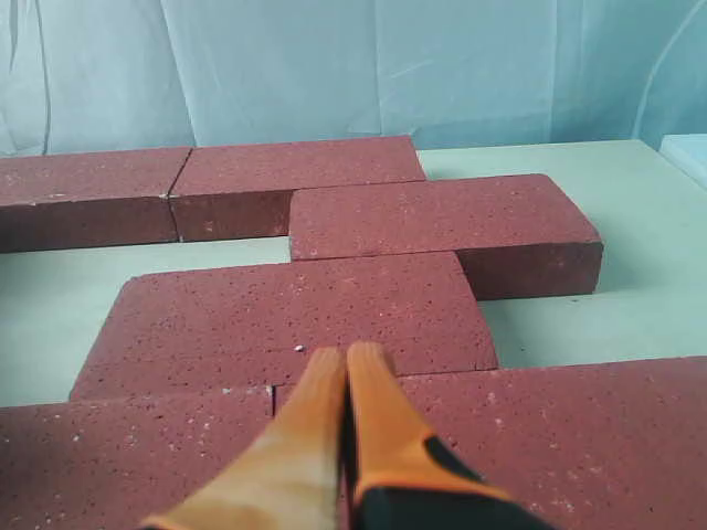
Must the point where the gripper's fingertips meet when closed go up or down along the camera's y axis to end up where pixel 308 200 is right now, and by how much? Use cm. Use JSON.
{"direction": "up", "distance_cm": 6.7}

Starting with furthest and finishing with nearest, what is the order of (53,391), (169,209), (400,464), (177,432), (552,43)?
(552,43)
(169,209)
(53,391)
(177,432)
(400,464)

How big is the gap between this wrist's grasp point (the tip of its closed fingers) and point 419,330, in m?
0.213

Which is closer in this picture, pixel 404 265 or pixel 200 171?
pixel 404 265

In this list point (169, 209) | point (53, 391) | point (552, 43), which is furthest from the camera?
point (552, 43)

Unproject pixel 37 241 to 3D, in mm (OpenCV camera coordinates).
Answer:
(-295, 0, 516)

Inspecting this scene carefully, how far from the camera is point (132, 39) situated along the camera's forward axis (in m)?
0.648

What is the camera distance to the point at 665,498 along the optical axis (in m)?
0.227

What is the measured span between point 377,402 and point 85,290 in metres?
0.437

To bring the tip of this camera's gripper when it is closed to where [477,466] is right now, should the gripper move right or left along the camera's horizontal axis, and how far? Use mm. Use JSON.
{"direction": "right", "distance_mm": 56}

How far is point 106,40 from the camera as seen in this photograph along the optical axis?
2.132 feet

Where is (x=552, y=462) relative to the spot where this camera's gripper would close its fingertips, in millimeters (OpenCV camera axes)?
(89, 66, 123)

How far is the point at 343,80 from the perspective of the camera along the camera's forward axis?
0.668 meters

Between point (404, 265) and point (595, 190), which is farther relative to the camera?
point (595, 190)

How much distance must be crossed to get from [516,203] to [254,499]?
1.391 feet

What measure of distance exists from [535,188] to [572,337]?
5.76 inches

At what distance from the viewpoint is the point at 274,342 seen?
32.4 cm

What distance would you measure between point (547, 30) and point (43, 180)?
0.568 metres

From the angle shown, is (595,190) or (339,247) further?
(595,190)

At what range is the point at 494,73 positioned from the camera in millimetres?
664

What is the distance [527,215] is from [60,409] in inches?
13.70

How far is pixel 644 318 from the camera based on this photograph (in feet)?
1.320

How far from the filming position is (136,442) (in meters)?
0.265

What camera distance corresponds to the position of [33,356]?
396 millimetres

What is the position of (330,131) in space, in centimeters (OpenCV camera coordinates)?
(-2.7, -14.1, 70.4)

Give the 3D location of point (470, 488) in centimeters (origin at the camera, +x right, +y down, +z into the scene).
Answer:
(1.4, 3.0, 6.7)

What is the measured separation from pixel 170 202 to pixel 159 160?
86 millimetres
